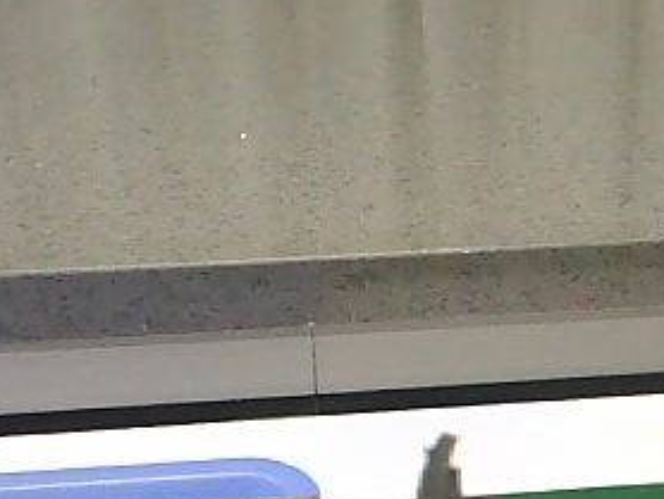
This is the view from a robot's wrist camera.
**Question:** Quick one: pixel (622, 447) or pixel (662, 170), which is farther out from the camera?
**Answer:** Looks like pixel (662, 170).

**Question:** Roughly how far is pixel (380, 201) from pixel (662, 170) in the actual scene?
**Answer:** Estimated: 17 cm.

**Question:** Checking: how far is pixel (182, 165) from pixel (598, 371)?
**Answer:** Estimated: 28 cm.

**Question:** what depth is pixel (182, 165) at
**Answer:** Roughly 72 cm.

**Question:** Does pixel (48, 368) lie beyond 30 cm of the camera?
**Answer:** yep

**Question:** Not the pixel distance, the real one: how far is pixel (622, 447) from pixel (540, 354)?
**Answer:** ~7 cm

